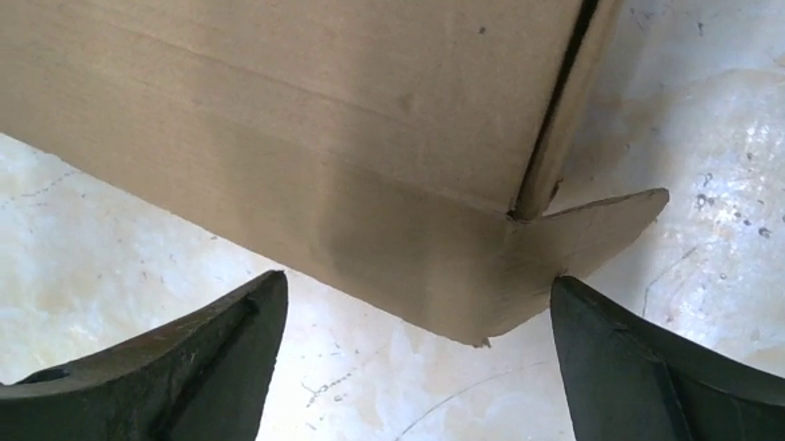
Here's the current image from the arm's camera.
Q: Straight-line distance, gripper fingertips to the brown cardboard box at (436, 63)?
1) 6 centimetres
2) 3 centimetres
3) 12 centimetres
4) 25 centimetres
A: 1
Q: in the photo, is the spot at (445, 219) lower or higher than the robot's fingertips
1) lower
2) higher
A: 2
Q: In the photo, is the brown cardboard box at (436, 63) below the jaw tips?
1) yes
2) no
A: 2
